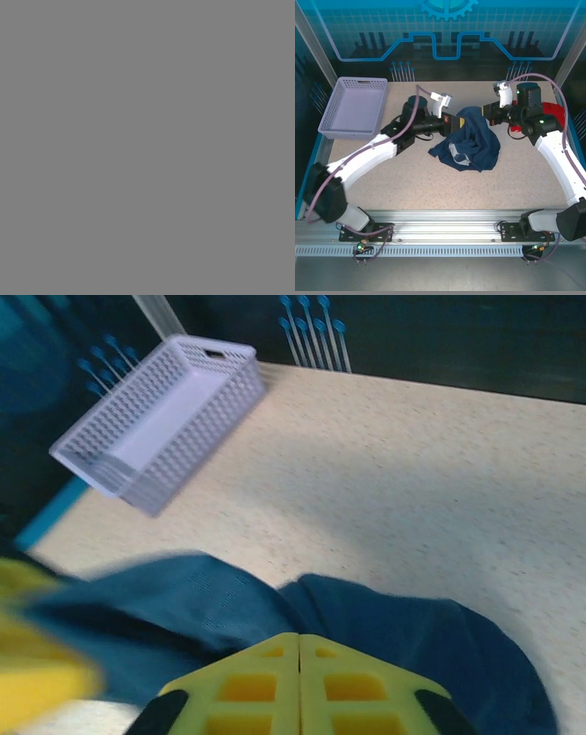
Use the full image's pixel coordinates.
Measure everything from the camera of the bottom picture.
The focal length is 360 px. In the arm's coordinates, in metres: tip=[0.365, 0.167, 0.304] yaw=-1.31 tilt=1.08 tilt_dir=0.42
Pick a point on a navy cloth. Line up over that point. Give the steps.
Navy cloth: pixel (219, 607)
Where the gripper would land: (392, 730)
Offset right in the image ≈ -0.039 m
Offset up in the image ≈ 0.025 m
Image right, in the arm's axes = (cos(yaw), sin(yaw)) = (cos(-1.31), sin(-1.31)) = (0.258, -0.966)
Image up, in the arm's axes = (-sin(yaw), cos(yaw)) = (0.966, 0.258)
Move = offset right × image right + offset up × image up = -0.039 × (0.258, -0.966) + 0.025 × (0.966, 0.258) = (0.014, 0.044) m
Target = tip + move = (0.365, 0.167) + (0.014, 0.044) = (0.379, 0.211) m
Distance to move = √(0.014² + 0.044²) = 0.046 m
Lined up already (within 0.02 m)? 0.046 ≥ 0.02, so no
